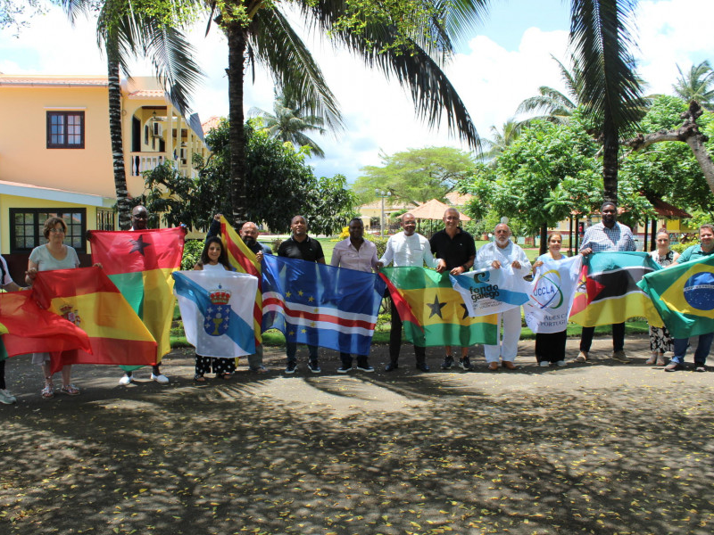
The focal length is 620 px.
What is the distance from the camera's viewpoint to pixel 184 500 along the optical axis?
13.8 feet

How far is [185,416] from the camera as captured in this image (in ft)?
20.1

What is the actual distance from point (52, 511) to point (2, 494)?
1.76ft

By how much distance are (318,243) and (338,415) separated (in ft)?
9.68

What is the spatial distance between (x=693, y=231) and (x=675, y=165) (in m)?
13.6

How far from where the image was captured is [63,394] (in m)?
6.99

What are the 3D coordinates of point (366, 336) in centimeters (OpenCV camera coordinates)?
(12, 93, 829)

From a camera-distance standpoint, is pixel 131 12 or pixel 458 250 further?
pixel 131 12

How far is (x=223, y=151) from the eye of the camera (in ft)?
55.5

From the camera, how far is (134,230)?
815cm

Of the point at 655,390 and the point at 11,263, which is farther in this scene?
the point at 11,263

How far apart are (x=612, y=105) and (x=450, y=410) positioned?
21.5 feet

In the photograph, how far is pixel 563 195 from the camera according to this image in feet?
74.2

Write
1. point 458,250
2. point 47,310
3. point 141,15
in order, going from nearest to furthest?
1. point 47,310
2. point 458,250
3. point 141,15

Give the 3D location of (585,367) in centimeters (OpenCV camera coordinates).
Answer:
(309, 136, 845)

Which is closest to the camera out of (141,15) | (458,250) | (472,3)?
(458,250)

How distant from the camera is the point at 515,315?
28.1 ft

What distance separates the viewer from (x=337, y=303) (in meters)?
8.31

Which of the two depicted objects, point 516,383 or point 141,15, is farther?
point 141,15

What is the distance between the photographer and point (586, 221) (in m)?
30.1

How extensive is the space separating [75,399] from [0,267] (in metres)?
1.67

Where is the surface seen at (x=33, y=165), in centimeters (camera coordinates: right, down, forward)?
(-1155, -365, 2199)

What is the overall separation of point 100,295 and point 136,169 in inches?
644
